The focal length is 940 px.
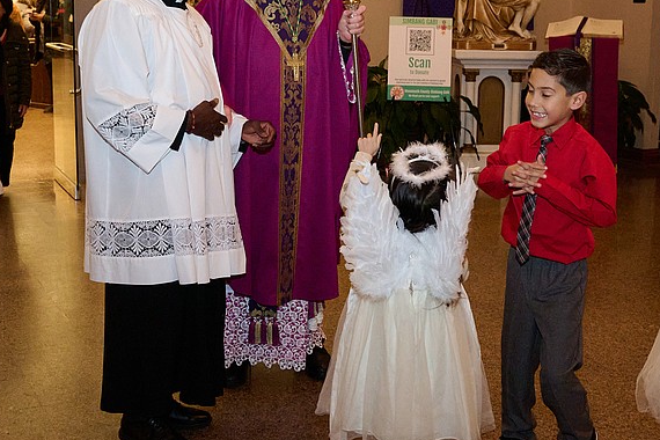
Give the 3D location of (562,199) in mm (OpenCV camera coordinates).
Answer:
(633, -55, 2541)

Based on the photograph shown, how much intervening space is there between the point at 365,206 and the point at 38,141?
8.51m

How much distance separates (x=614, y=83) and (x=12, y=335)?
5.71m

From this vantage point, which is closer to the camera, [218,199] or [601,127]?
[218,199]

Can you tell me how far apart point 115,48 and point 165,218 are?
53 cm

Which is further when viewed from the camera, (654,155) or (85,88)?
(654,155)

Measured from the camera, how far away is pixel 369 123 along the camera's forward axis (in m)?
7.82

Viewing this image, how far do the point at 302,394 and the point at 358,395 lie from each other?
1150mm

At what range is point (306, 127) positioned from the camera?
359 centimetres

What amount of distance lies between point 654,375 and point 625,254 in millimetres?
3086

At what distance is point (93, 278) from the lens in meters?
2.93

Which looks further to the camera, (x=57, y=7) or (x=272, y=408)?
(x=57, y=7)

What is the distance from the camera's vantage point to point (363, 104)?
12.0 ft

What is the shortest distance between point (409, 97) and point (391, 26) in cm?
52

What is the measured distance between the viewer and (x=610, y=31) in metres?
8.05

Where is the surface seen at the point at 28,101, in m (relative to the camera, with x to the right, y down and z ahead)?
(-2.30, -0.91, 7.28)

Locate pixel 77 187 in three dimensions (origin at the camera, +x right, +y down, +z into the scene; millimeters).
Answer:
(-1956, -262, 7415)

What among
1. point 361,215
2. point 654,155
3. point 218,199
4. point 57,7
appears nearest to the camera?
point 361,215

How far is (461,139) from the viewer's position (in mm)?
8281

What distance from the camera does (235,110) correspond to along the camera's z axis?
11.5 ft

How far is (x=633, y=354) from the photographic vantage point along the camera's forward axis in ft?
13.2

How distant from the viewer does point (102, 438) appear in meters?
3.29

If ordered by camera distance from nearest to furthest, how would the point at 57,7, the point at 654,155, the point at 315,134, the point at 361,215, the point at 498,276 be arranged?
the point at 361,215 → the point at 315,134 → the point at 498,276 → the point at 57,7 → the point at 654,155
